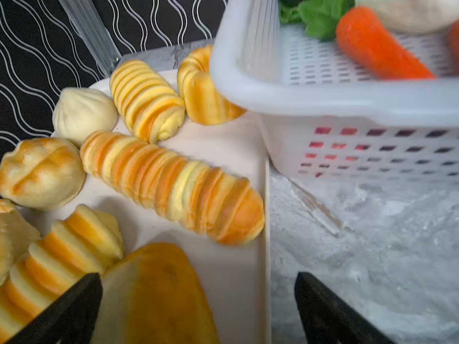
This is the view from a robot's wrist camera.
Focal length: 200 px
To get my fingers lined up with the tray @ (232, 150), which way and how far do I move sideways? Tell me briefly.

Close to 0.033 m to the right.

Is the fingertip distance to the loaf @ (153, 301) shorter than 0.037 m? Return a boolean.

True

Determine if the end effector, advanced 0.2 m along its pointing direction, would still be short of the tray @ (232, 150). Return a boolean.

False

